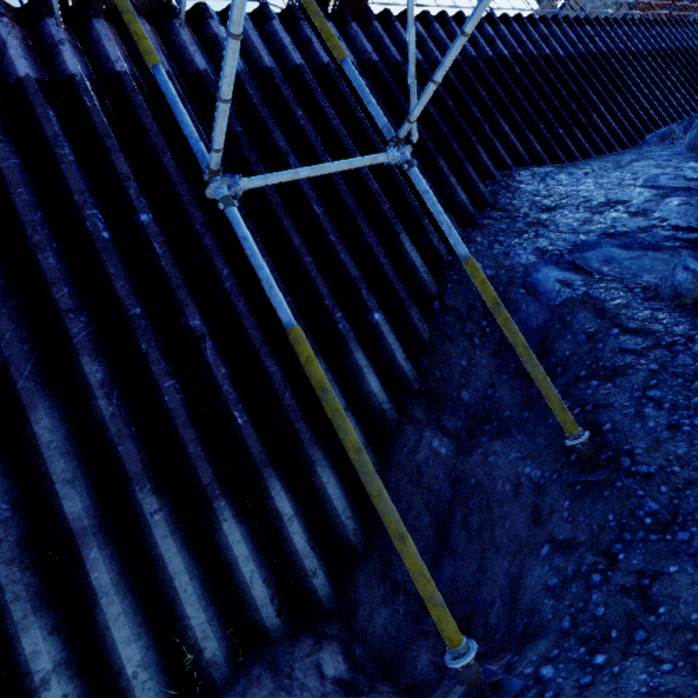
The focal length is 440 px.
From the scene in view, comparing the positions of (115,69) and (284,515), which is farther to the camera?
(115,69)

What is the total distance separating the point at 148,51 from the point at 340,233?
10.7 ft

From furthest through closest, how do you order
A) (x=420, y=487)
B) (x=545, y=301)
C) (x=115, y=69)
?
(x=115, y=69) > (x=545, y=301) > (x=420, y=487)

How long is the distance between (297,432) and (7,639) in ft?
8.53

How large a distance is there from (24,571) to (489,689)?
3.39m

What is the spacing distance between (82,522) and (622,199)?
7124 mm

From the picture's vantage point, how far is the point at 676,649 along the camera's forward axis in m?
1.83

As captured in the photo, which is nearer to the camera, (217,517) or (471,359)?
(217,517)

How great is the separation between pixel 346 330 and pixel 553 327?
7.40 ft

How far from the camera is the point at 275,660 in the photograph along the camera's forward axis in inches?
149

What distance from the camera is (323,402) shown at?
245cm

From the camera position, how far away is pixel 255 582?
404 cm

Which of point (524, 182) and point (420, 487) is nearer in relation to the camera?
point (420, 487)

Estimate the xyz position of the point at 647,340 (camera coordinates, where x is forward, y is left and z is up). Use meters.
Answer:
(3.66, -2.53, 0.08)

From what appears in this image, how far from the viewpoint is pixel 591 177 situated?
6.63 m

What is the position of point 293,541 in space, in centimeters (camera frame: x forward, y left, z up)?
(425, 51, -178)

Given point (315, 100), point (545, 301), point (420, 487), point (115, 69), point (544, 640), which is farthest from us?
point (315, 100)

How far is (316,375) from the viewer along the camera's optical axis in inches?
96.8

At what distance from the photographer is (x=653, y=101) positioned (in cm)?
1057

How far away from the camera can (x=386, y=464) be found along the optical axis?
4810 mm

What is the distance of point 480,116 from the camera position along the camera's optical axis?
7630mm

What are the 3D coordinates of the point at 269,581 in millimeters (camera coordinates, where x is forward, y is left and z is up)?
(4137, 706, -2075)

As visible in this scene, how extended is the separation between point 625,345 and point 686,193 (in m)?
3.26
